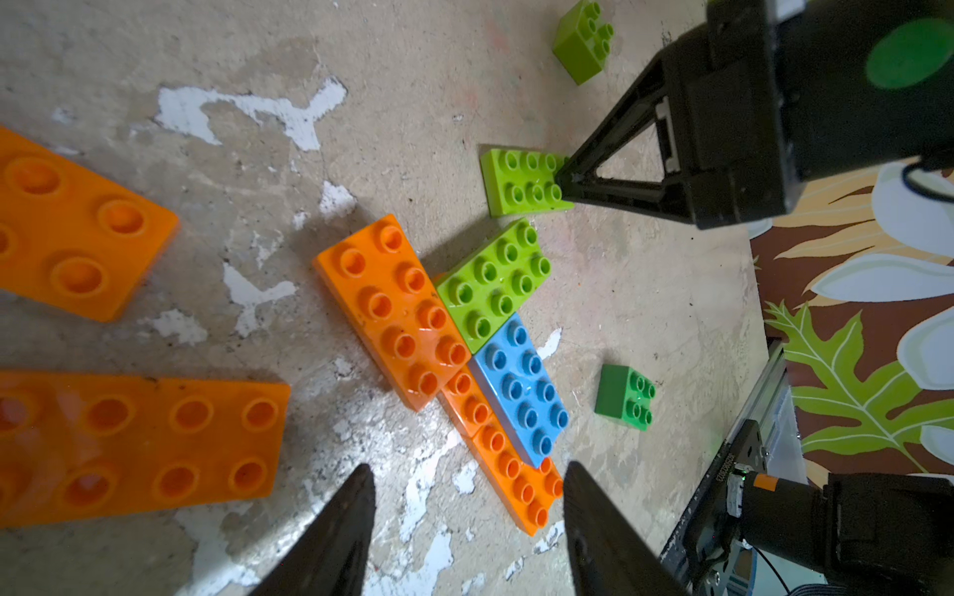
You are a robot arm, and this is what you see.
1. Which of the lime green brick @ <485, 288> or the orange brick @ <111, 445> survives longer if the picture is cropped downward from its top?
The orange brick
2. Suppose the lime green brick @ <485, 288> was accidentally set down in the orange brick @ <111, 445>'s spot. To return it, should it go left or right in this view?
Right
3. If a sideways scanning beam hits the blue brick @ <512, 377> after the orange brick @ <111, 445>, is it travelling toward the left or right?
Right
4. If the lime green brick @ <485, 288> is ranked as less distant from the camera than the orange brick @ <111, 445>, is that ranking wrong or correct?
Wrong
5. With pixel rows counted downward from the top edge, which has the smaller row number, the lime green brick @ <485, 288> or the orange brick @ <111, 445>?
The lime green brick
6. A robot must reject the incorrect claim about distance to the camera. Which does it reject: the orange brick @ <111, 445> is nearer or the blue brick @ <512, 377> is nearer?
The blue brick is nearer
